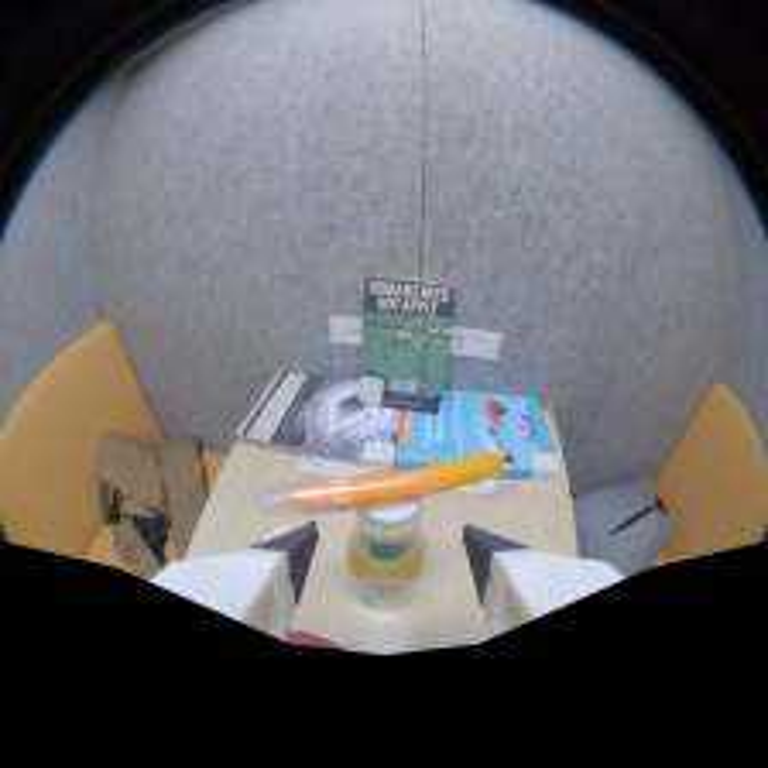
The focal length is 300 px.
- Roughly where is the upright sign relative to the camera, in metres? Use x forward, y right, z down for the axes and give x, y, z.
= (0.470, 0.040, -0.071)
- how far is the dark magazine from the camera along each axis (x forward, y right, z down)? give three numbers in metres.
= (0.496, -0.113, 0.046)
- Report x, y, z in metres for the small bottle, relative to the camera, with axes x forward, y right, z down.
= (0.179, 0.003, 0.115)
- x, y, z in metres of the blue booklet relative to the camera (x forward, y right, z down)?
= (0.465, 0.170, 0.072)
